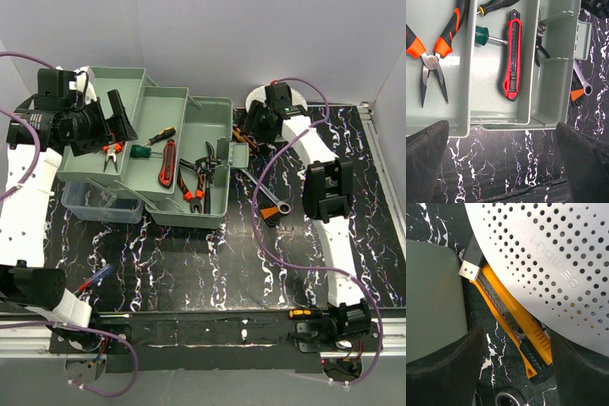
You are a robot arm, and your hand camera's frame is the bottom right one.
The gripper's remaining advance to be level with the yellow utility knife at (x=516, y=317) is 0.013 m.
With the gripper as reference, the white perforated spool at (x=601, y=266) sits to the right.
